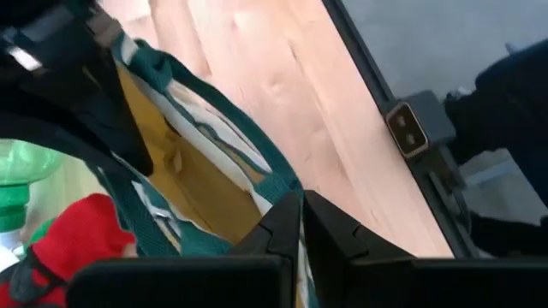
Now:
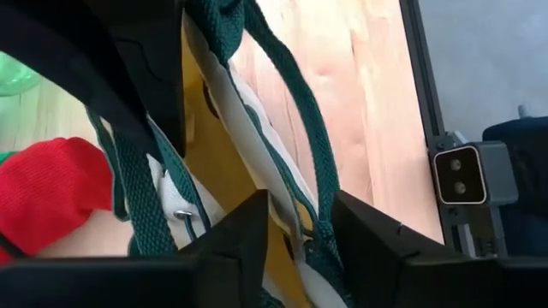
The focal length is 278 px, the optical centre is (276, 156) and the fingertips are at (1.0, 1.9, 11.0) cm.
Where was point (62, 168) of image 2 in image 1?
[89, 218]
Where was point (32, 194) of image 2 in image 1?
[73, 242]
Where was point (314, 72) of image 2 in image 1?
[267, 83]
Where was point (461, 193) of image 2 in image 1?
[413, 143]
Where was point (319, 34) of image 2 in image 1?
[262, 51]
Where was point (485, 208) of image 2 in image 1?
[434, 149]
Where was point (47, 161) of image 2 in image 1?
[78, 215]
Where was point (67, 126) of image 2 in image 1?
[87, 188]
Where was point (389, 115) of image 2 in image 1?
[340, 98]
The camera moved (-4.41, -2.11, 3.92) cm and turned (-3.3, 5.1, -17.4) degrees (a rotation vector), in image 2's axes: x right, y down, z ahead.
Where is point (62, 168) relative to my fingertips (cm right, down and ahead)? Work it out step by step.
Same point in image 1: (89, 218)
Lens distortion: small
With the camera's turn undone = (89, 218) rotated by (3.3, -5.1, 17.4) degrees = (44, 139)
Disparity in y = 139 - 168 = -29 px
Pixels from centre = 139 - 156 = -17 px
Depth = (focal length * move down - pixels from centre * move ahead) / disparity = (278 * (-2.11) - (-17) * 3.92) / (-29) = (-586.58 - (-66.64)) / (-29) = -519.94 / (-29) = 17.9 cm
Right of the camera ≈ -14.0 cm
Down from the camera ≈ 0.8 cm
From the fingertips = (right, down, depth) - fingertips = (-14.0, 0.8, 17.9) - (1.0, 1.9, 11.0) = (-15.0, -1.1, 6.9) cm
Between the fingers? no
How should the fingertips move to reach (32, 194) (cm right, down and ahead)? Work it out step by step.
Same point in image 1: (73, 242)
Lens distortion: small
With the camera's turn undone = (73, 242) rotated by (3.3, -5.1, 17.4) degrees = (19, 159)
Disparity in y = 159 - 194 = -35 px
Pixels from centre = 159 - 156 = 3 px
Depth = (focal length * move down - pixels from centre * move ahead) / disparity = (278 * (-2.11) - 3 * 3.92) / (-35) = (-586.58 - 11.76) / (-35) = -598.34 / (-35) = 17.1 cm
Right of the camera ≈ -15.2 cm
Down from the camera ≈ 2.4 cm
From the fingertips = (right, down, depth) - fingertips = (-15.2, 2.4, 17.1) - (1.0, 1.9, 11.0) = (-16.2, 0.5, 6.1) cm
Between the fingers? no
